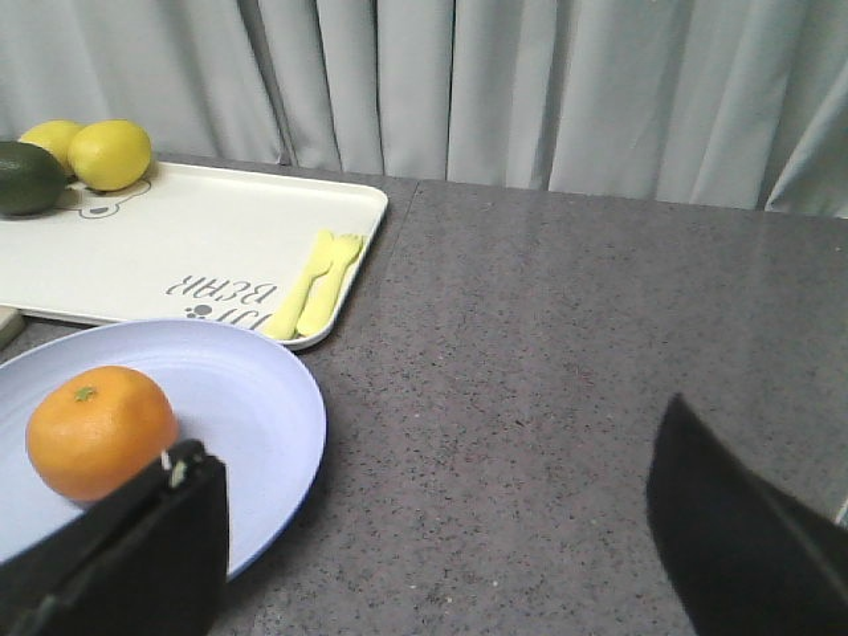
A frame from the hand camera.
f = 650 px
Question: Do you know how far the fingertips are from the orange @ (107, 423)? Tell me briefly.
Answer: Close to 27.9 centimetres.

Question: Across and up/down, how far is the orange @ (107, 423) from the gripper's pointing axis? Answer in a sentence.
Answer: Move the gripper 16.6 centimetres to the left and 10.7 centimetres down.

